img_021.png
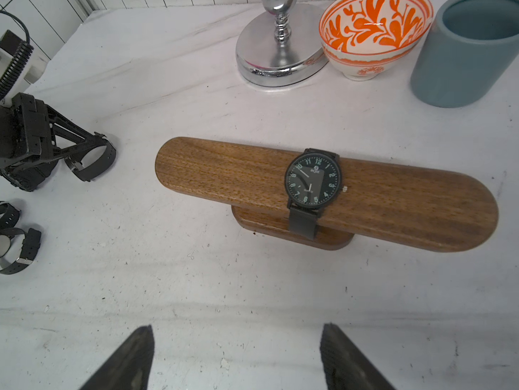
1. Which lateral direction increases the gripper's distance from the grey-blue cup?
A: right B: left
B: left
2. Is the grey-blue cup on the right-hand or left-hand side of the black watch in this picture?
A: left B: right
B: right
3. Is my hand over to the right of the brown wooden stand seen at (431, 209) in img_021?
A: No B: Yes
A: No
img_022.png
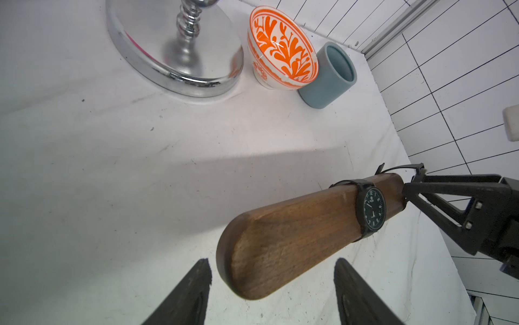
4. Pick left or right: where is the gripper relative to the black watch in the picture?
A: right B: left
B: left
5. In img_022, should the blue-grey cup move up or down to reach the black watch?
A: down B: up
A: down
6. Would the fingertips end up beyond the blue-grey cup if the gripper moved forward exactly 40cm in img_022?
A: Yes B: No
A: Yes
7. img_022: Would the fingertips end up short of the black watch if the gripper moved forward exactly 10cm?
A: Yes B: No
B: No
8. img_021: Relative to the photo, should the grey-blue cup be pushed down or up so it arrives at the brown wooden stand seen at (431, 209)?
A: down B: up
A: down
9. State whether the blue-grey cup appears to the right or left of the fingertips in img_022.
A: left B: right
B: right
